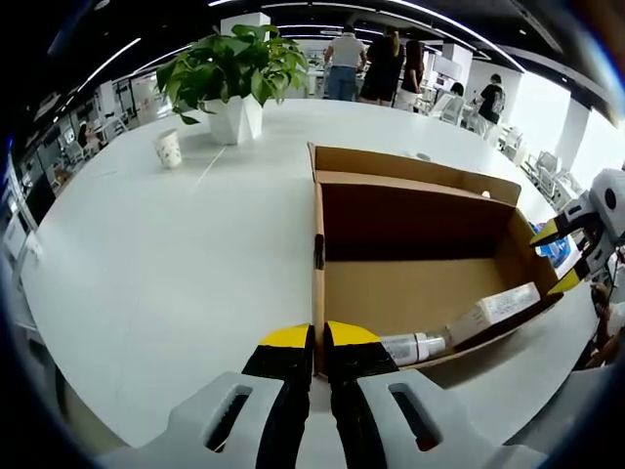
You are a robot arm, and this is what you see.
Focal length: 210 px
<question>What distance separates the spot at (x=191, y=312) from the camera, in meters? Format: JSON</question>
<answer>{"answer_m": 0.184}</answer>
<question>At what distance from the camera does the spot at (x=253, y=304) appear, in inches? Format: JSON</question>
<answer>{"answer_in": 7.8}</answer>
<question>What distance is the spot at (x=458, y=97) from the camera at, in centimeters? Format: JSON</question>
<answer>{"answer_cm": 209.8}</answer>
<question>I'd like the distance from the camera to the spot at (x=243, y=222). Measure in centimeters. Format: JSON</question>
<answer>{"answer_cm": 27.8}</answer>
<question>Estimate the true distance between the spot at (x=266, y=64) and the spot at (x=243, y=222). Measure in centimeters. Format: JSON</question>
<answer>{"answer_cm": 35.1}</answer>
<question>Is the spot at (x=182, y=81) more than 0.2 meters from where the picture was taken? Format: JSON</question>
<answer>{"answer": true}</answer>
